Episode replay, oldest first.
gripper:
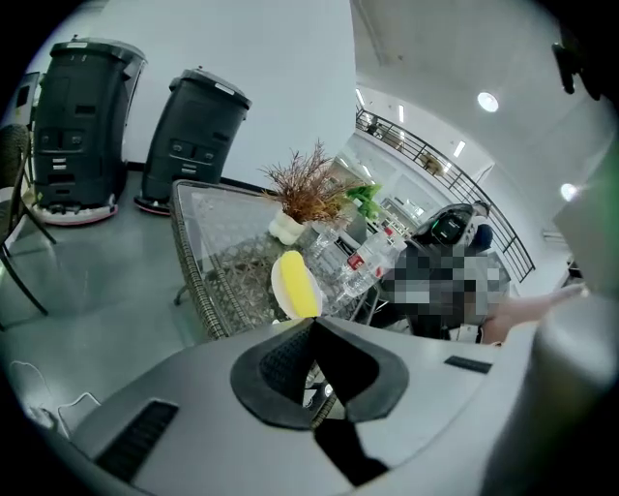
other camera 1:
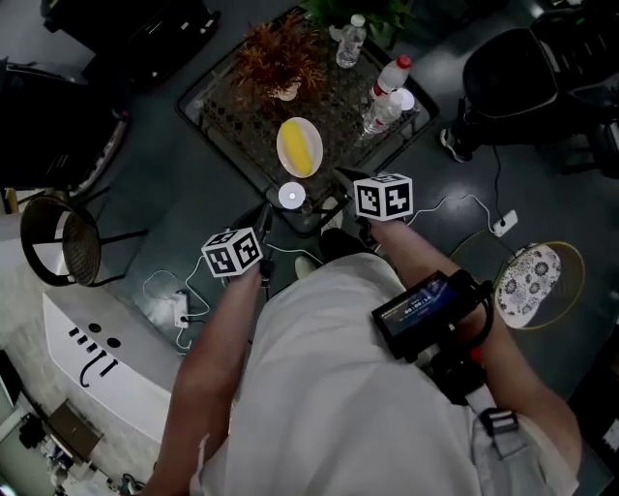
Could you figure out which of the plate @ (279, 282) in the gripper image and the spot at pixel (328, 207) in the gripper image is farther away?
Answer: the spot at pixel (328, 207) in the gripper image
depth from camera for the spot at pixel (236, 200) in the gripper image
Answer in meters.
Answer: 0.450 metres
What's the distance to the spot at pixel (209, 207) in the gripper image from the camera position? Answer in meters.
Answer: 0.339 metres
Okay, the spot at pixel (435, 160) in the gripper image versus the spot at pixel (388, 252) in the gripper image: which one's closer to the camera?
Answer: the spot at pixel (388, 252) in the gripper image
